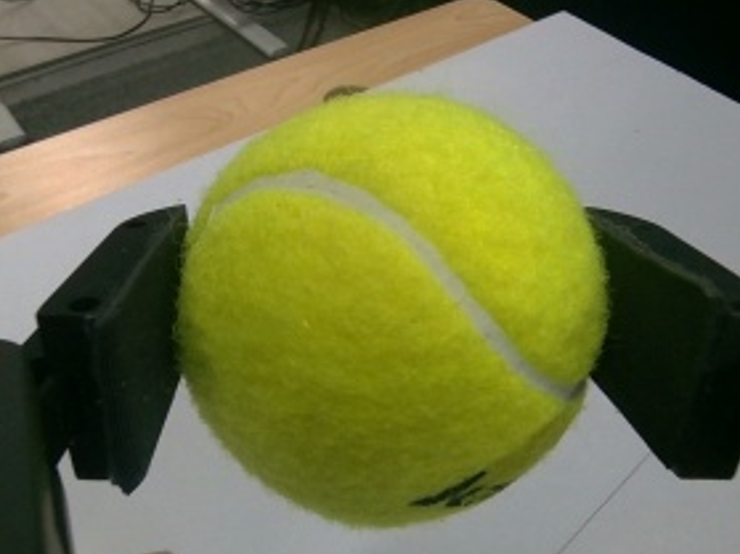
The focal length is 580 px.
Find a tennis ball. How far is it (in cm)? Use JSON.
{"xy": [393, 303], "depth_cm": 7.5}
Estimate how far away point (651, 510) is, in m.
0.246
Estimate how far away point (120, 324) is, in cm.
7.7
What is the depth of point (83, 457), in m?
0.081
